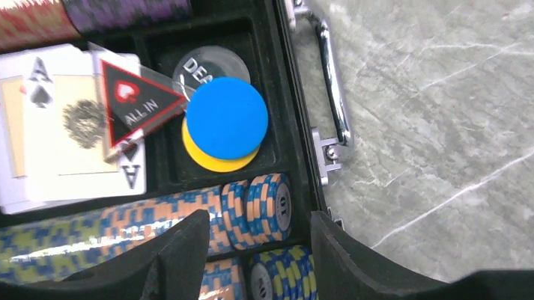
The blue disc at (226, 111) is roughly 4.8 cm across.
The scene depth at the blue disc at (226, 111) is 19.7 cm.
